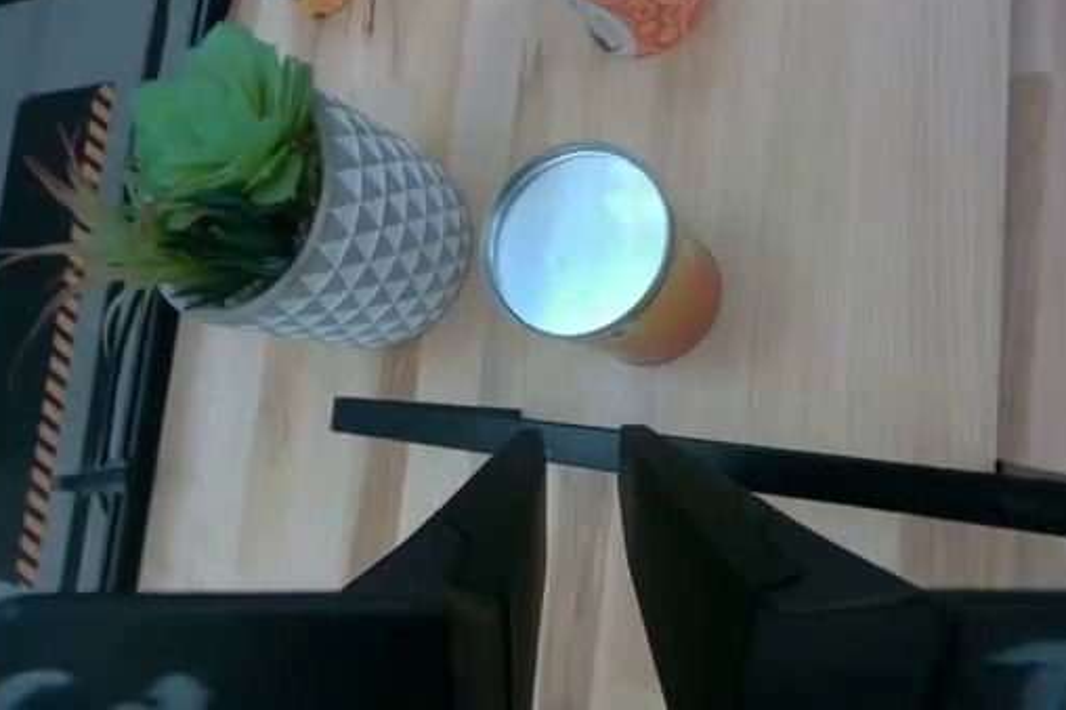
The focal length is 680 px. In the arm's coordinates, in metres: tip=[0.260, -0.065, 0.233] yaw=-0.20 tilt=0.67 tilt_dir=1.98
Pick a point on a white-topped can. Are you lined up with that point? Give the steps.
White-topped can: at (586, 248)
Spot straight below the gripper: (747, 461)
Error right in the picture ≈ -0.033 m
Error up in the picture ≈ 0.070 m
Picture right, in the arm's axes = (cos(yaw), sin(yaw)) = (cos(-0.20), sin(-0.20)) = (0.980, -0.199)
Picture up, in the arm's axes = (-sin(yaw), cos(yaw)) = (0.199, 0.980)
Move = error right * picture right + error up * picture up = -0.033 * (0.980, -0.199) + 0.070 * (0.199, 0.980) = (-0.018, 0.075) m
Goal = tip + move = (0.260, -0.065) + (-0.018, 0.075) = (0.242, 0.010) m
Length of the move = sqrt((-0.018)^2 + 0.075^2) = 0.077 m
Lined up (within 0.02 m)? 0.077 >= 0.02, so no
